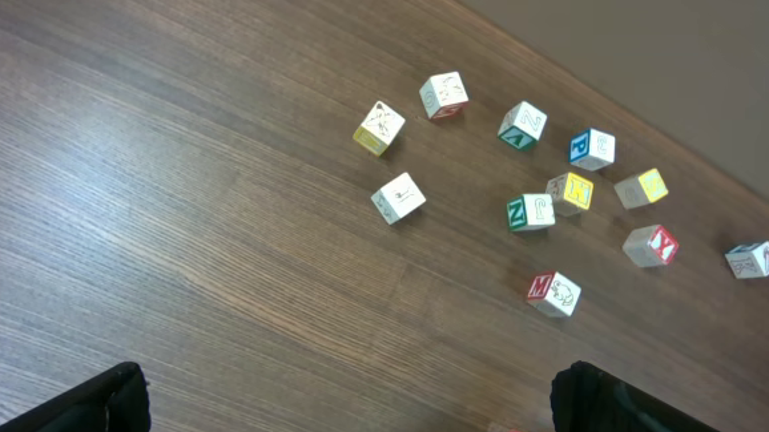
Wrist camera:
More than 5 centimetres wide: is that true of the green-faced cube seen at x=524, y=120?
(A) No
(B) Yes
(A) No
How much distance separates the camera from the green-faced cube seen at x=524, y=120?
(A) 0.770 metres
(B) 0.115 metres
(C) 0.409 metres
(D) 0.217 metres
(C) 0.409 metres
